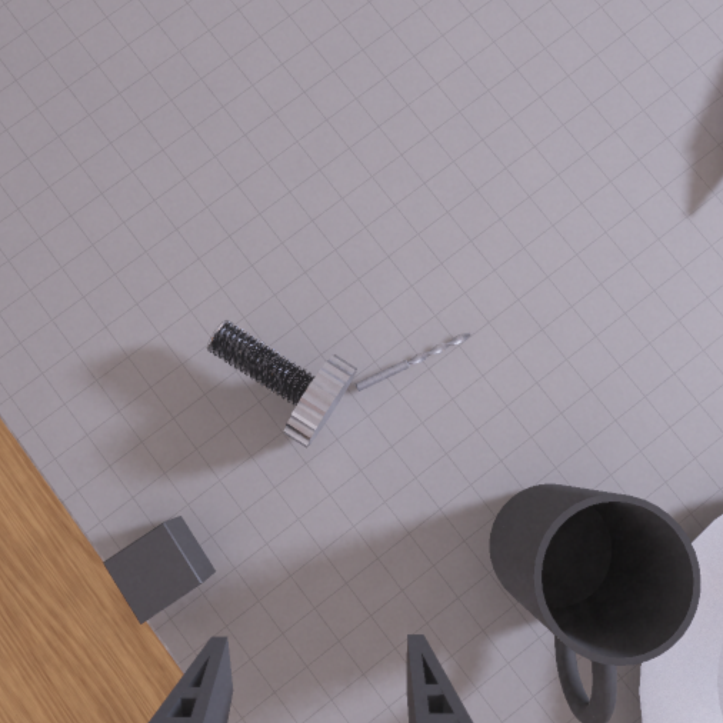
Depth of the spot at (77, 63) from the viewer (cm)? Number only.
40.7
What's the length of the vector from the bolt @ (286, 379) to the block @ (159, 567) (cm)? Number only.
10.9
How far back from the lens is the mug @ (596, 582) (cm)? Number only.
36.9
distance from camera to the spot at (466, 655) (cm)? Number only.
36.7
